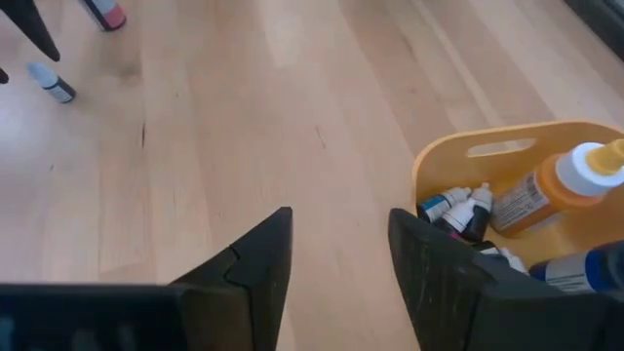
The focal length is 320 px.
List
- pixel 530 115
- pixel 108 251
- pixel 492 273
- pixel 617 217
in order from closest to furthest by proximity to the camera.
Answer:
1. pixel 492 273
2. pixel 617 217
3. pixel 108 251
4. pixel 530 115

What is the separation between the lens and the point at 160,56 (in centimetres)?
35.3

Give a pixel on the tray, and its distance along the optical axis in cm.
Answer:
(458, 155), 21.5 cm

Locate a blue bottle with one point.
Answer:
(585, 268)

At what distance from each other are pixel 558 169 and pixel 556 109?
15.8 cm

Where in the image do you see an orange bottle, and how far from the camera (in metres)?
(546, 190), 0.187 metres

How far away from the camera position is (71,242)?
0.27m

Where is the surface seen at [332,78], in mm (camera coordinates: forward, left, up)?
(326, -23, 99)

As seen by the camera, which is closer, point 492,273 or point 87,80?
point 492,273

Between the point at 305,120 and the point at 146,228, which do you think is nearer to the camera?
the point at 146,228

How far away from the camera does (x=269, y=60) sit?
341 millimetres

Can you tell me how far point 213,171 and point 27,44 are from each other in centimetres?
30.4

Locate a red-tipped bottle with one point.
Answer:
(105, 15)

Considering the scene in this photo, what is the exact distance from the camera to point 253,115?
0.31 meters

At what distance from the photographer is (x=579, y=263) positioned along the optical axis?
0.19 m

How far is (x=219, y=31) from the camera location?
36.4 centimetres

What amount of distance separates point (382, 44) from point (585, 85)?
201 millimetres

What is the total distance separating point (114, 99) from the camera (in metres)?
0.33

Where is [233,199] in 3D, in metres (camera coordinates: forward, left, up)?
(0.274, 0.067, -0.022)

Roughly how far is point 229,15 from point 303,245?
29.0 cm

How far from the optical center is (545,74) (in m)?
0.31
